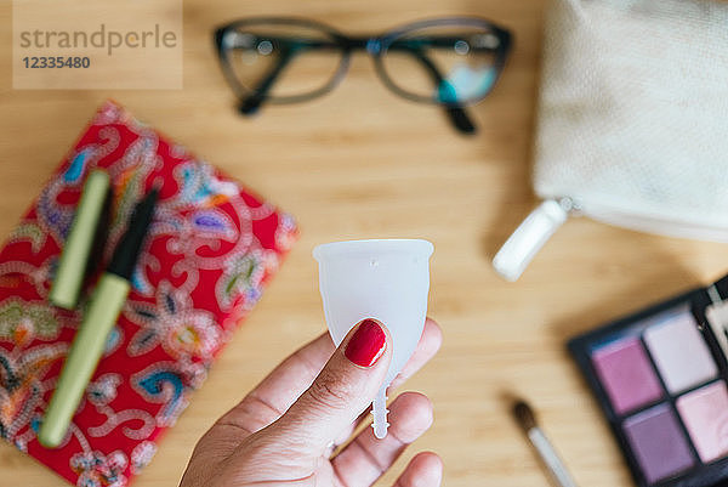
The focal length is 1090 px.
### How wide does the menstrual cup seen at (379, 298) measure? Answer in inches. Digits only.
1.5

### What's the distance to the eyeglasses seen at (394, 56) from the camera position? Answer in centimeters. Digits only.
51.9

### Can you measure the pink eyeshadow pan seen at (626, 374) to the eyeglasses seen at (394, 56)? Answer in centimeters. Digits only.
18.3

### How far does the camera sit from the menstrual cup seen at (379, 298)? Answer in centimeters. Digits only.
39.3

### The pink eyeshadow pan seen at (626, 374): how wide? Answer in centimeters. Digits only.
2.4

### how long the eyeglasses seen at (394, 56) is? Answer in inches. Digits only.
5.3

